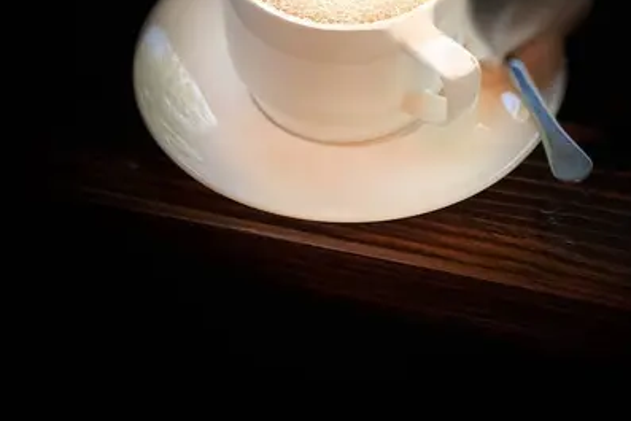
The direct distance between the metal spoon located at <550, 131> and the ceramic cup located at <353, 64> works out to 0.08m.
